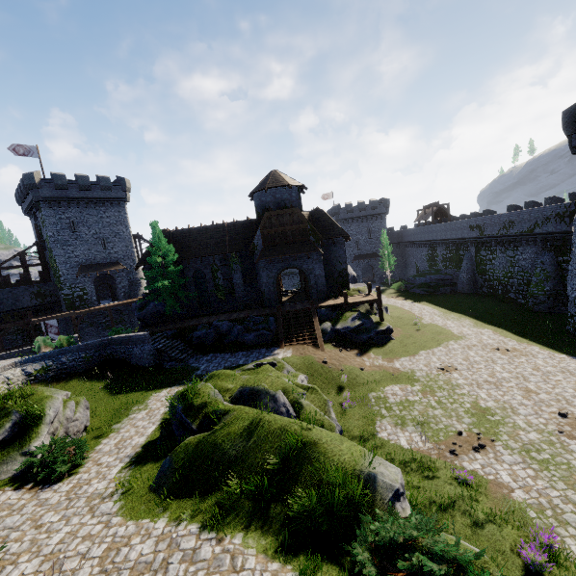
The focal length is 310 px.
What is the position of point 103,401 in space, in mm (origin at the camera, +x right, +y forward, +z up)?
(-11104, 18778, -6825)

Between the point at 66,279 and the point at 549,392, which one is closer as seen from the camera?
the point at 549,392

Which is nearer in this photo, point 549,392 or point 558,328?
point 549,392

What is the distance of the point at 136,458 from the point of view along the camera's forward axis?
11.6m

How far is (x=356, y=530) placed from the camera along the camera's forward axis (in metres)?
7.04

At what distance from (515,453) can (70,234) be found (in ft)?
160

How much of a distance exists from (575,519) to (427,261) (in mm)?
52126

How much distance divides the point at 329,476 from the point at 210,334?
64.5 feet

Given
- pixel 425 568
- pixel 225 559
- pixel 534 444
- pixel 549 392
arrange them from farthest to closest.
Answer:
pixel 549 392 → pixel 534 444 → pixel 225 559 → pixel 425 568

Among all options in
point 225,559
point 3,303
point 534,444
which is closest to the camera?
point 225,559

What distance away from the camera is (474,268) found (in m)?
42.8

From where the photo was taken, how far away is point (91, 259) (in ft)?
138

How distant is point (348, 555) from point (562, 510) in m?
7.90

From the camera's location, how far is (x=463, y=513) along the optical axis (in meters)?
9.54

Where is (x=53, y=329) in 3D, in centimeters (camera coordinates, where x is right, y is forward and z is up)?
(-2766, 3693, -494)

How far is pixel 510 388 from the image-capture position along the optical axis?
17002 mm

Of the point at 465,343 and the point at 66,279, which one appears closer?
the point at 465,343

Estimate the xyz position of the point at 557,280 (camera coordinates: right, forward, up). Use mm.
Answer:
(26178, 29427, 709)

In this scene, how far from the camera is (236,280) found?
32.4 metres

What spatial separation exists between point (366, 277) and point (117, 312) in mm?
50838

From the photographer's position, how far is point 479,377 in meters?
18.8

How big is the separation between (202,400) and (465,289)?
42011 mm

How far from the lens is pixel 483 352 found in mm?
22285
